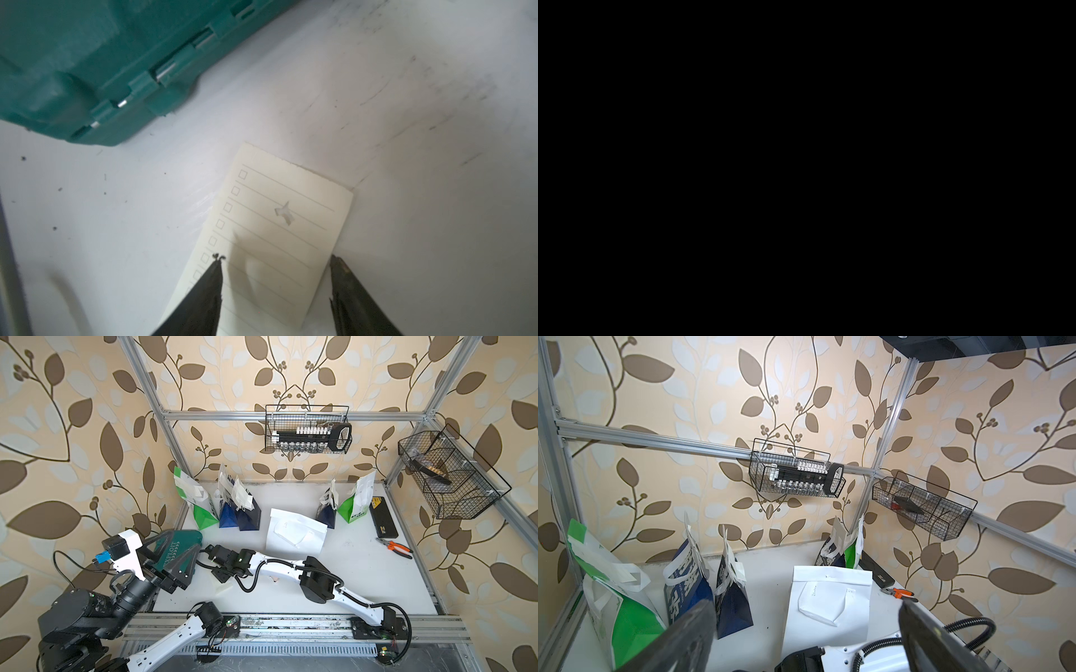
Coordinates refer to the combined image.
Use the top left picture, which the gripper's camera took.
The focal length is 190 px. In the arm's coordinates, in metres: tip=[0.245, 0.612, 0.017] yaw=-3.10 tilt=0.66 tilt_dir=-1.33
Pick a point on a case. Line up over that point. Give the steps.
Case: at (73, 57)
Spot straight below the gripper: (275, 269)
Offset right in the image ≈ -0.082 m
Offset up in the image ≈ 0.089 m
Image right, in the arm's axes = (cos(yaw), sin(yaw)) = (cos(-3.10), sin(-3.10)) = (-0.999, -0.042)
Image up, in the arm's axes = (-sin(yaw), cos(yaw)) = (0.042, -0.999)
Move = offset right · image right + offset up · image up = -0.082 · (-0.999, -0.042) + 0.089 · (0.042, -0.999) = (0.086, -0.085) m
New position = tip + move = (0.245, 0.612) + (0.086, -0.085) = (0.331, 0.527) m
Length of the move = √(0.086² + (-0.085)²) = 0.121 m
Lined up already (within 0.02 m)? 0.121 ≥ 0.02, so no
